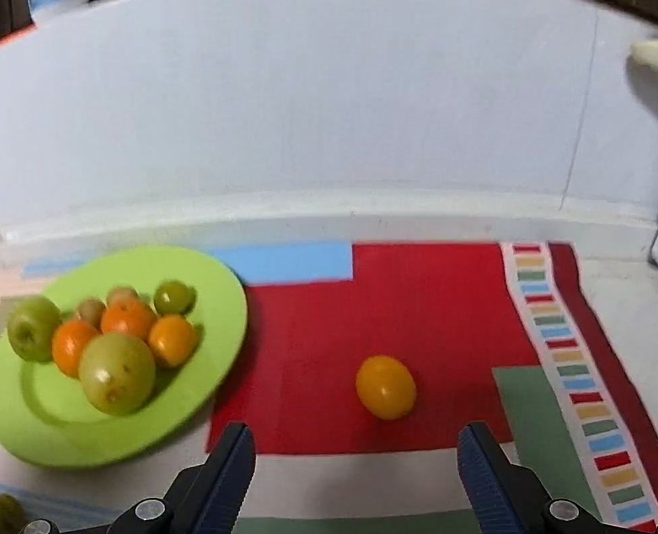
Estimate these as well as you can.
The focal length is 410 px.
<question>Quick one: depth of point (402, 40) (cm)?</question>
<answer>27.3 centimetres</answer>
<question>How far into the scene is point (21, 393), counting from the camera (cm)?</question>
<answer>22.6 centimetres</answer>
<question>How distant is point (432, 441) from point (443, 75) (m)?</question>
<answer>0.260 metres</answer>
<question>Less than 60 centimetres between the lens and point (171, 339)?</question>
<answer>yes</answer>
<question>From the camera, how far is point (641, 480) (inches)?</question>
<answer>6.5 inches</answer>
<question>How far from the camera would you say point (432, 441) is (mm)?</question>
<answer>207 millimetres</answer>
